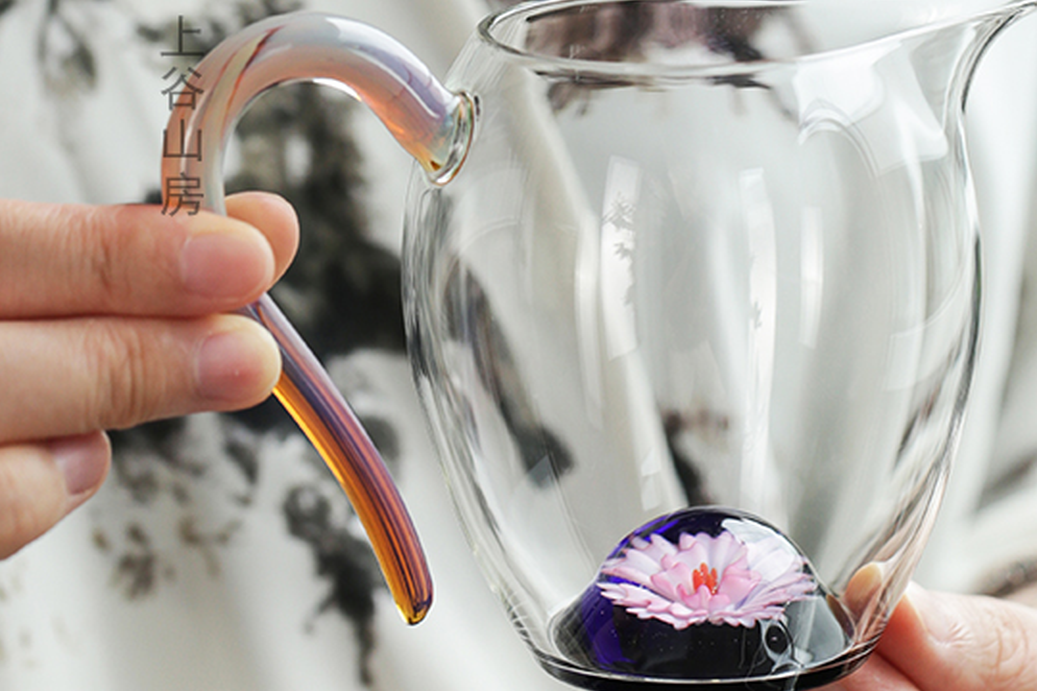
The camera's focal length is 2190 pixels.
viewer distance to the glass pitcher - 30.0 cm.
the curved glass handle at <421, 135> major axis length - 8.5 cm.
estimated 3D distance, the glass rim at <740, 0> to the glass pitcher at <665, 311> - 4.6 cm.
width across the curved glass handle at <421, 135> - 4.0 cm.
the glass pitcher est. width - 9.7 cm.
